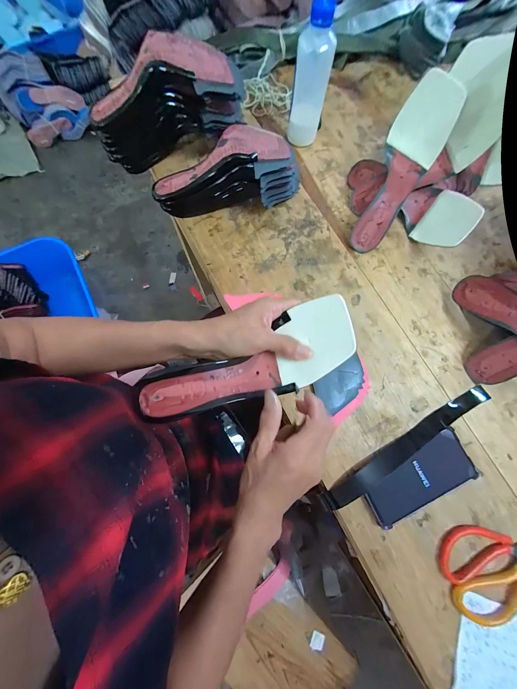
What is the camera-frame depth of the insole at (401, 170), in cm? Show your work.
Edge pixels: (461, 85), (350, 244)
Actual span parallel to the image plane ≈ 31.9 cm
Span in pixels = √((461 - 350)² + (244 - 85)²) = 194 px
Focal length ≈ 250 px
Depth = focal length × actual span / span in pixels = 250 × 31.9 / 194 = 41.1 cm
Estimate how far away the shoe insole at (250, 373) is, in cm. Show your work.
Edge pixels: (147, 418), (351, 321)
Actual span parallel to the image plane ≈ 24.7 cm
Span in pixels = √((351 - 147)² + (418 - 321)²) = 226 px
Depth = focal length × actual span / span in pixels = 250 × 24.7 / 226 = 27.3 cm
